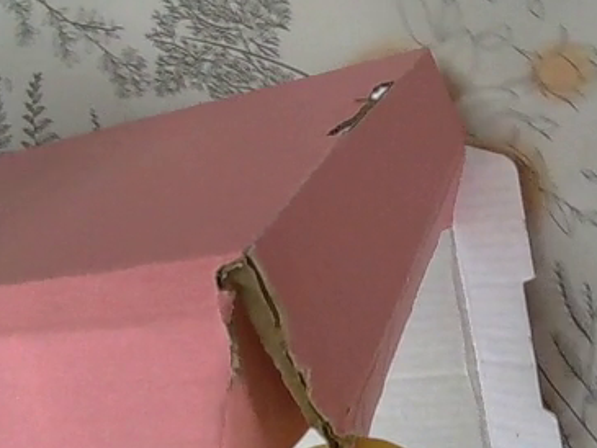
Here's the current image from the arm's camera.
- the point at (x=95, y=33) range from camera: 24cm
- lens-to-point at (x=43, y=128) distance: 26cm
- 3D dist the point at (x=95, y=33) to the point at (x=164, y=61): 3cm
